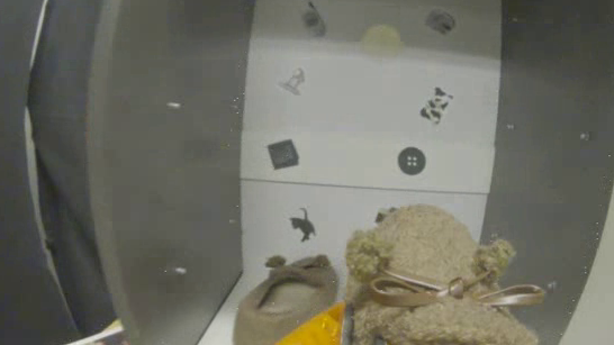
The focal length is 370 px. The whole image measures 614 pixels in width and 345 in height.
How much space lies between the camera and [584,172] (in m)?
0.24

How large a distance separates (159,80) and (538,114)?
0.37 meters

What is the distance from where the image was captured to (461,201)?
1.561ft

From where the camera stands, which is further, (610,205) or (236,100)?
(236,100)

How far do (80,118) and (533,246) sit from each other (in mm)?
935

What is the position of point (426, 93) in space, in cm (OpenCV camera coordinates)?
(15.7, -12.1, 46.1)

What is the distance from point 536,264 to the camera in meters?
0.31

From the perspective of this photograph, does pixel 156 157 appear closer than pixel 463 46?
Yes

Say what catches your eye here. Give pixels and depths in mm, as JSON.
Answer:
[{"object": "open cabinet", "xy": [166, 125], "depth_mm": 282}]

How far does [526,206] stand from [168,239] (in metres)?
0.36

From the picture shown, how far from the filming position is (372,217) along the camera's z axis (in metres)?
0.49

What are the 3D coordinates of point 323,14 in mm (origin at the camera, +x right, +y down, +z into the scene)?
(16, -247, 460)

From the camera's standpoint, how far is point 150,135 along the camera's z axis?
10.06 inches

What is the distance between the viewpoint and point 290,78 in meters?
0.48

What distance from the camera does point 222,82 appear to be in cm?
39.7

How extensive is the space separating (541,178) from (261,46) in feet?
1.30

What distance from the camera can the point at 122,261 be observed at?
0.22 metres

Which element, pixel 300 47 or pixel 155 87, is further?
pixel 300 47
